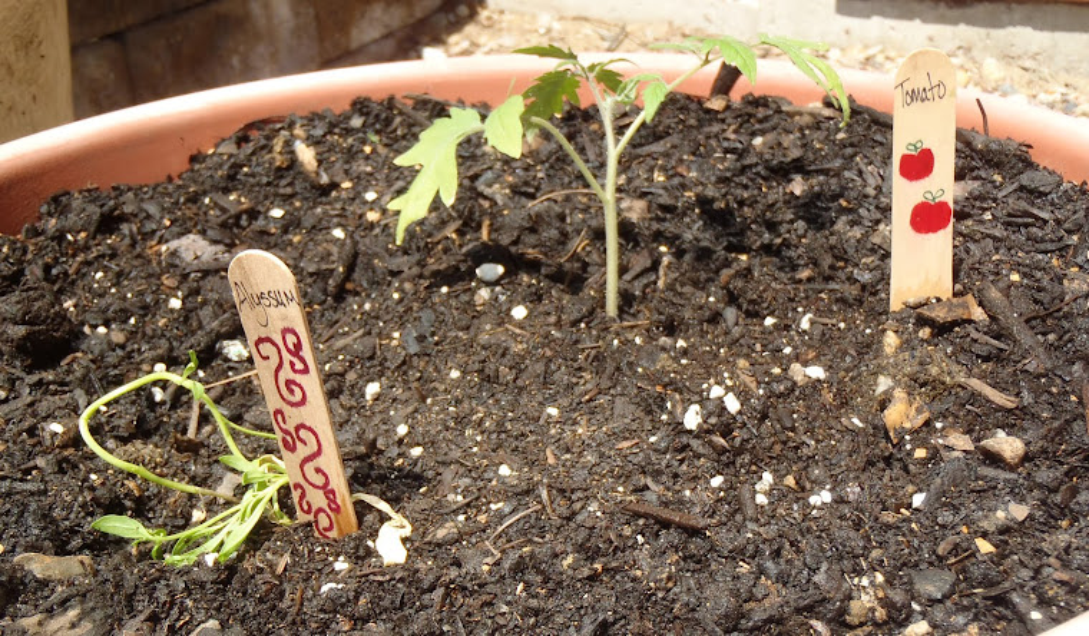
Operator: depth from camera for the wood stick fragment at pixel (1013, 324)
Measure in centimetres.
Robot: 50.3
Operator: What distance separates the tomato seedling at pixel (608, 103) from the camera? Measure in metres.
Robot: 0.491
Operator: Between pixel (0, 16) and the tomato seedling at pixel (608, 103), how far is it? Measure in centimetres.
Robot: 25.2
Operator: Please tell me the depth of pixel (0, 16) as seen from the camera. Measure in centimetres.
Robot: 57.2
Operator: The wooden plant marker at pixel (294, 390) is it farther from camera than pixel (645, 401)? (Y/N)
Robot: N
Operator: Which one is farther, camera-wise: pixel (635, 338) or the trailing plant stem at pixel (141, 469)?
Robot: pixel (635, 338)
